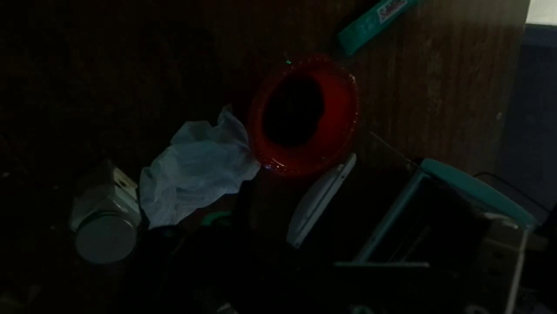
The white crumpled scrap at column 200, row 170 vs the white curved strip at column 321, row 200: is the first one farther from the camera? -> no
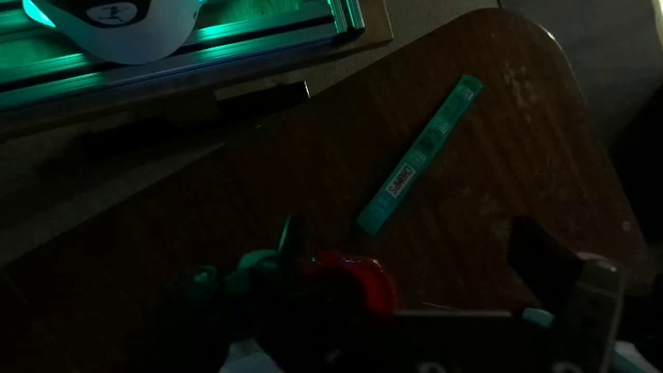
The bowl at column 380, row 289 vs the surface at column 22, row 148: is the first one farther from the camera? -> no
